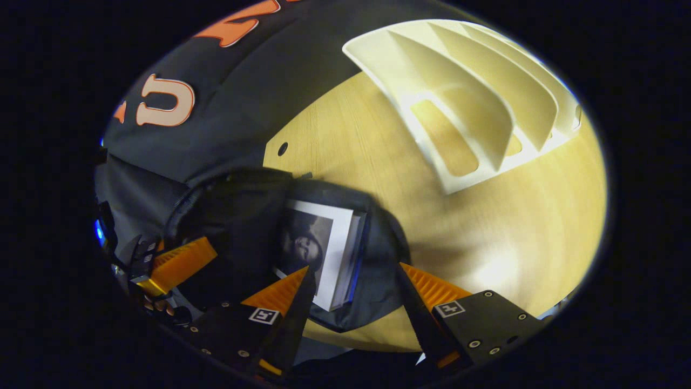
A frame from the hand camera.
**Measure how far point (431, 262) and the white bookshelf seen at (475, 108) are from each other. Roughly is fine. Write numbers in words.**
twenty-seven centimetres

**Measure how far point (493, 170) and point (336, 106) are from each other. Roughly is fine. Write numbers in words.**
forty-one centimetres

**Measure how far point (445, 131) and point (378, 251) are from each other. Roughly is fine. Write numbers in words.**
twenty-two centimetres

**Measure how far point (327, 115) and point (346, 274) are from each other. Roughly is fine. Write numbers in words.**
forty-three centimetres

**depth from camera for the white bookshelf seen at (475, 108)
Roughly is fine. Write numbers in words.**
eighteen centimetres

**Estimate the camera's range to point (431, 262). Roughly is fine. Write numbers in words.**
eighteen centimetres

